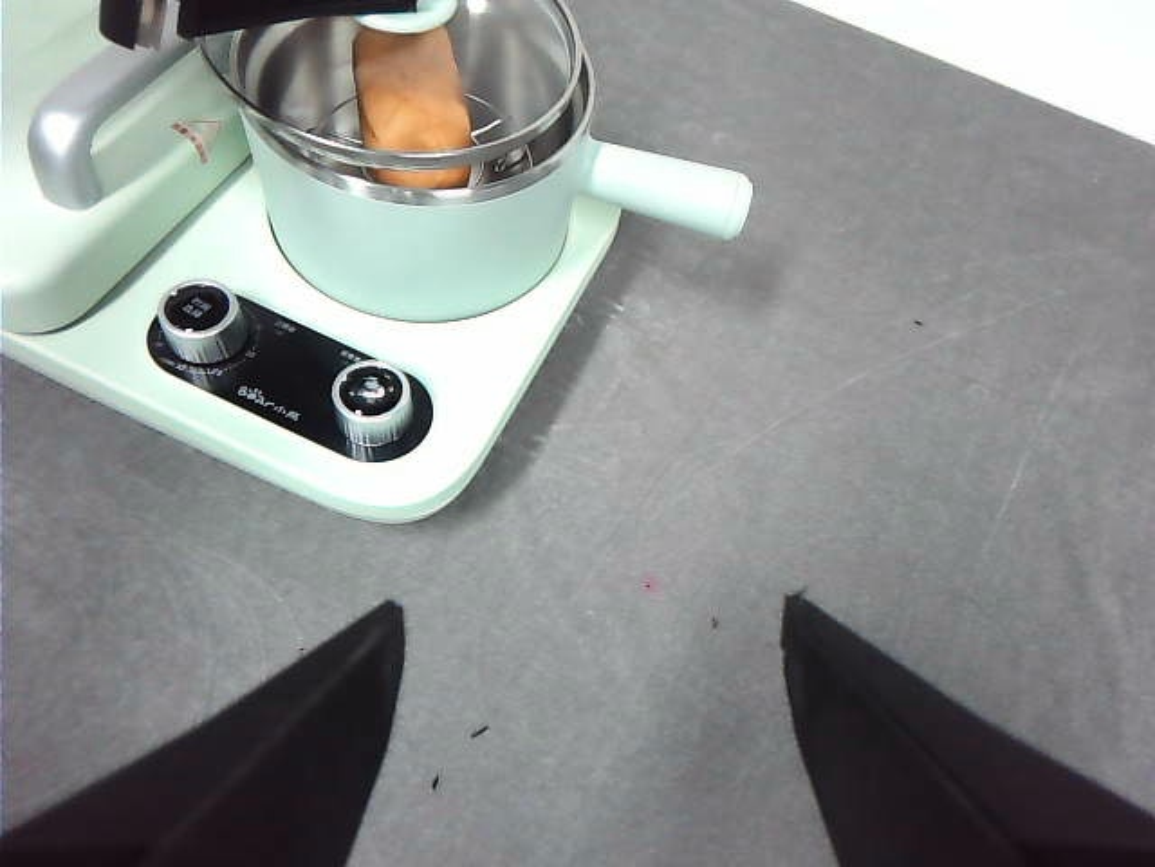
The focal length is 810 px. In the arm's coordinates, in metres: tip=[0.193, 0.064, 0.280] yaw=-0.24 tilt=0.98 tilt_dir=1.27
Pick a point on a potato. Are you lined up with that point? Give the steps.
Potato: pixel (410, 103)
Where the gripper would land if lowered straight down: (523, 859)
Error right in the image: about -0.072 m
Error up in the image: about 0.273 m
Image right, in the arm's axes = (cos(yaw), sin(yaw)) = (cos(-0.24), sin(-0.24)) = (0.971, -0.238)
Image up, in the arm's axes = (-sin(yaw), cos(yaw)) = (0.238, 0.971)
Move = error right * image right + error up * image up = -0.072 * (0.971, -0.238) + 0.273 * (0.238, 0.971) = (-0.005, 0.282) m
New position = tip + move = (0.193, 0.064) + (-0.005, 0.282) = (0.188, 0.346) m
Length of the move = sqrt((-0.005)^2 + 0.282^2) = 0.282 m
Lined up (within 0.02 m)? 0.282 >= 0.02, so no
